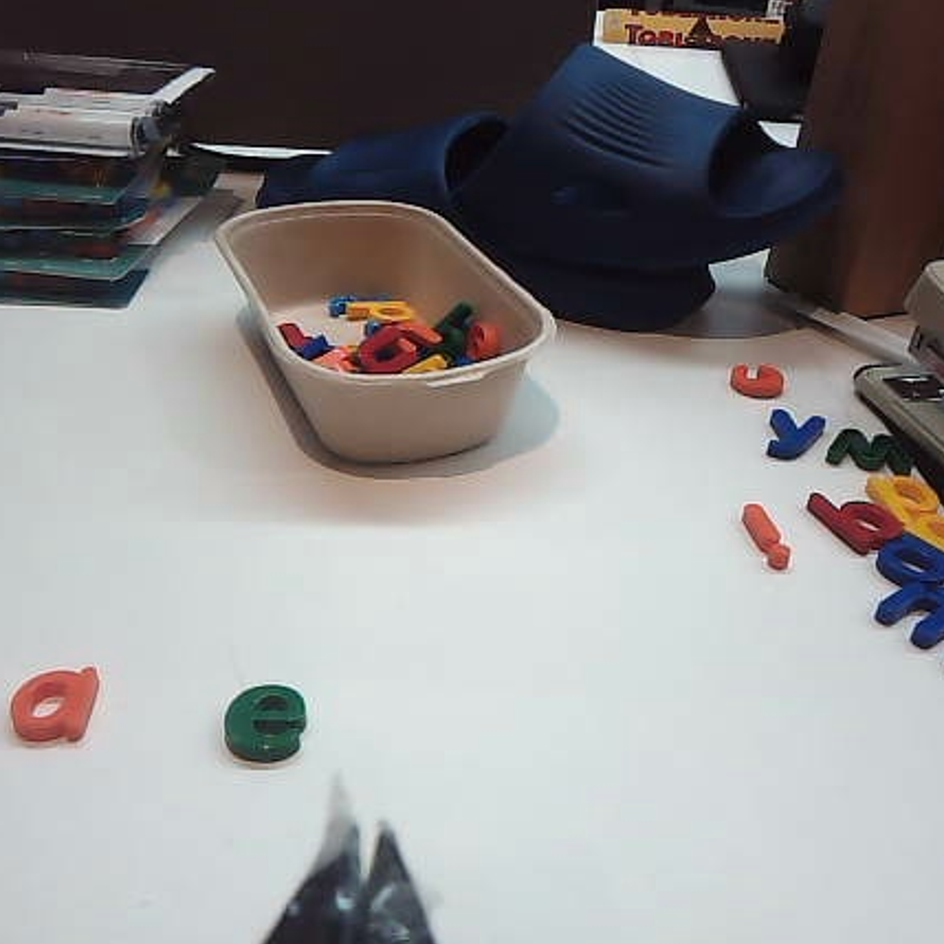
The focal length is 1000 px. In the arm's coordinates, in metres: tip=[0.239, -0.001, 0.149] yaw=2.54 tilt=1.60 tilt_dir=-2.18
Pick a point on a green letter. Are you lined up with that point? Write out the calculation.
Green letter: at (267, 722)
Where the gripper would land, going straight down: below the picture
Error right in the picture ~ -0.042 m
Error up in the picture ~ 0.139 m
Picture right, in the arm's axes = (cos(yaw), sin(yaw)) = (cos(2.54), sin(2.54)) = (-0.824, 0.566)
Picture up, in the arm's axes = (-sin(yaw), cos(yaw)) = (-0.566, -0.824)
Move = error right * picture right + error up * picture up = -0.042 * (-0.824, 0.566) + 0.139 * (-0.566, -0.824) = (-0.044, -0.138) m
Goal = tip + move = (0.239, -0.001) + (-0.044, -0.138) = (0.195, -0.139) m
Length of the move = sqrt((-0.044)**2 + (-0.138)**2) = 0.145 m
Lined up (within 0.02 m)? 0.145 >= 0.02, so no
